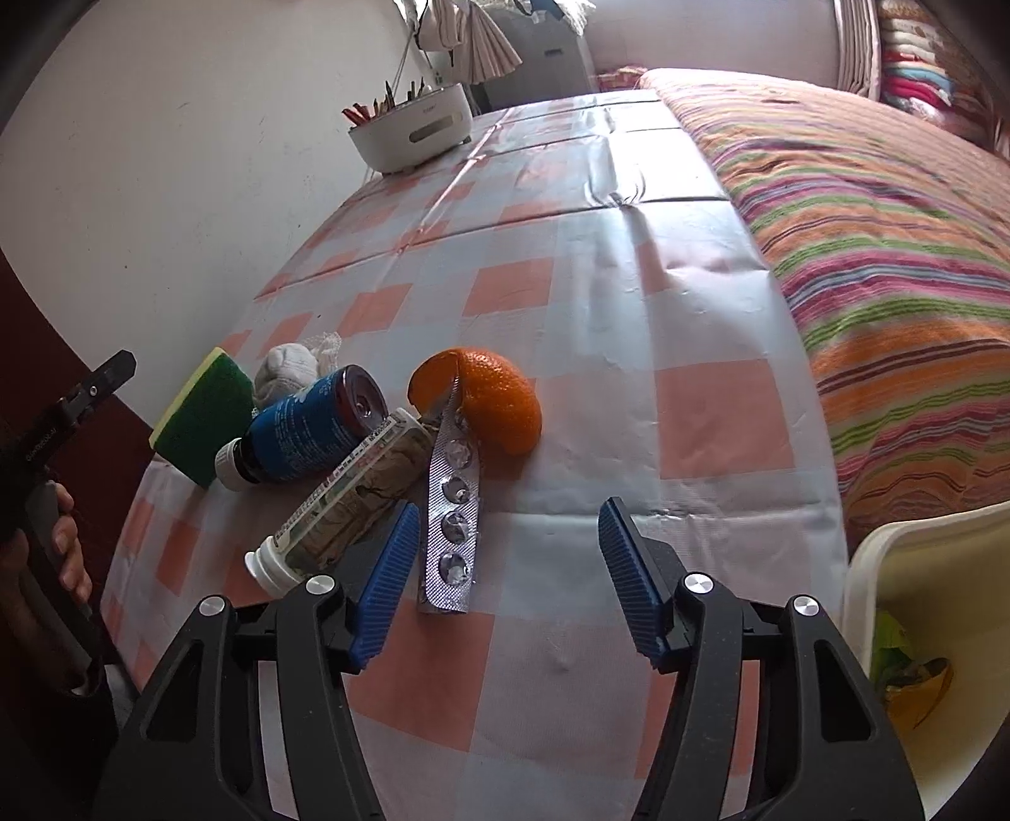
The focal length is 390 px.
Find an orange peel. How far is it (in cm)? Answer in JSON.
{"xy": [490, 398], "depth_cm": 15.2}
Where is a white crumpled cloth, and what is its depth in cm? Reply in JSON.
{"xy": [288, 367], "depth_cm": 20.4}
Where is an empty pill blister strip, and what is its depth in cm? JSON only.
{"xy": [452, 512], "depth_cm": 13.5}
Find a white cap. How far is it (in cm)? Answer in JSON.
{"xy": [273, 568], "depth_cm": 13.3}
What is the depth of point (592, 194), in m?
0.303
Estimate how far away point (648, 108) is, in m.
0.485
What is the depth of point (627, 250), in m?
0.235
